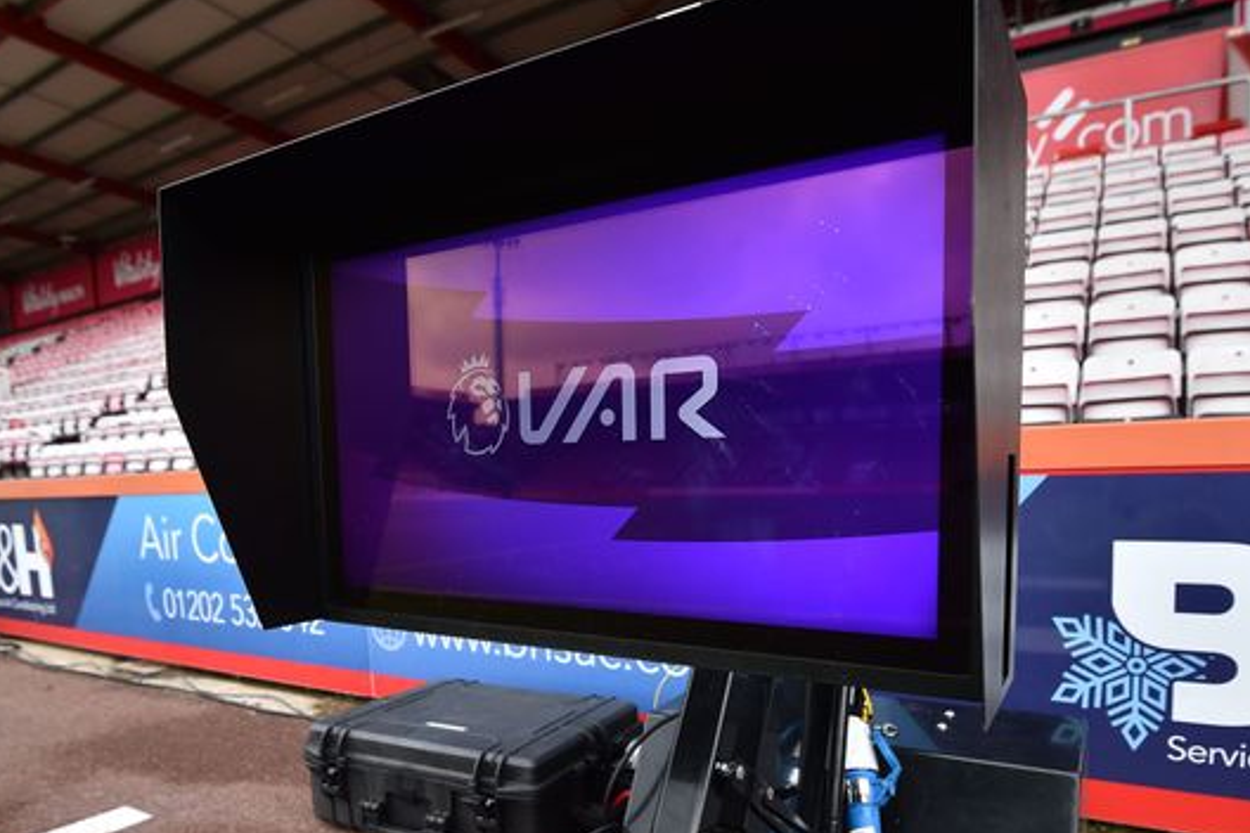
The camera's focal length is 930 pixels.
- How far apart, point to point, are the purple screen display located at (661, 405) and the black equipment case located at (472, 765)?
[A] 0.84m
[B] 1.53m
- [A] 0.84m
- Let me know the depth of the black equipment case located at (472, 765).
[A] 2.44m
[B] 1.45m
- [B] 1.45m
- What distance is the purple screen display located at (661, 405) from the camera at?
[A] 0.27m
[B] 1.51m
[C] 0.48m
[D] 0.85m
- [D] 0.85m
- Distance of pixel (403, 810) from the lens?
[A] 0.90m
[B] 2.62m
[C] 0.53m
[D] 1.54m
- [D] 1.54m
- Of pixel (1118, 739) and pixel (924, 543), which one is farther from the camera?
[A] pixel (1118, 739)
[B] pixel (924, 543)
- [A] pixel (1118, 739)
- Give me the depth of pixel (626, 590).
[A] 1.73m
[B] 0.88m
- [B] 0.88m
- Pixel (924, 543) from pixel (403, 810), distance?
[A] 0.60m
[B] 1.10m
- [B] 1.10m
